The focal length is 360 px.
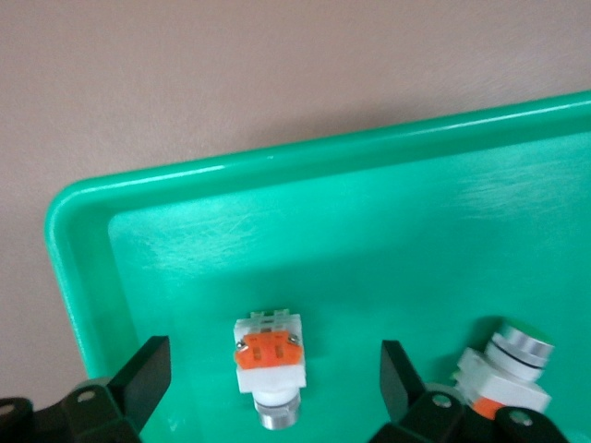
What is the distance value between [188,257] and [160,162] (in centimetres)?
5.6

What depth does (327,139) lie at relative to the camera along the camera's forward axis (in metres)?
0.178

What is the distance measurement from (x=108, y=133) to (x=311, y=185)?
4.61 inches

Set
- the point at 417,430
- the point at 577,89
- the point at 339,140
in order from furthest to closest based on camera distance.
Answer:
the point at 577,89, the point at 339,140, the point at 417,430

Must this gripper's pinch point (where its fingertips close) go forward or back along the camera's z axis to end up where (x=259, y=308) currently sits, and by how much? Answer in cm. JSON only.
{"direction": "forward", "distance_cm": 5.4}

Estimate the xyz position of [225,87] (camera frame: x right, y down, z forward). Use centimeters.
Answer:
(-4.0, -7.5, 19.5)

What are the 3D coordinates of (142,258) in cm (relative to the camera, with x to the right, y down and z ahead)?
(-9.2, 2.0, 21.0)

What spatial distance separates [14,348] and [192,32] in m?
0.218

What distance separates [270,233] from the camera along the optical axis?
0.209 m

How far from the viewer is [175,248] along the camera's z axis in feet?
0.688

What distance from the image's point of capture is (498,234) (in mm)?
212

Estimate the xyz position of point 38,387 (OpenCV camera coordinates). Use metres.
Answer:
(-0.165, 0.103, 0.226)

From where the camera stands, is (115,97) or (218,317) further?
(218,317)

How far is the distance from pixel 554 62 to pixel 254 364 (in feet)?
0.763

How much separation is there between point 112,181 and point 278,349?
4.79 inches

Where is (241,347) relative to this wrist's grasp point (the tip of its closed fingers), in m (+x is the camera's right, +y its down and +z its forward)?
(-0.020, 0.004, 0.029)

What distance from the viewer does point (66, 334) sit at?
0.219 m

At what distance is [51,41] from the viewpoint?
0.188 metres

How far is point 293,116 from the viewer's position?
19.8cm

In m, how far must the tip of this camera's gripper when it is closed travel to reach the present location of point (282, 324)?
0.035

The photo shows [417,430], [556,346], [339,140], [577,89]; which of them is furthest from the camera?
[556,346]

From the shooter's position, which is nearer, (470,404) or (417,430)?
(417,430)

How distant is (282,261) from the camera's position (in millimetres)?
213

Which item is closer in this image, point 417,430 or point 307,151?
point 417,430

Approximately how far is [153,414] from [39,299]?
101mm

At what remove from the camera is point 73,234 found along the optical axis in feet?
0.615

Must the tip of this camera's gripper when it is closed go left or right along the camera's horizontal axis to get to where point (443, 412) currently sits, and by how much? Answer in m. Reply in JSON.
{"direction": "right", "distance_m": 0.051}
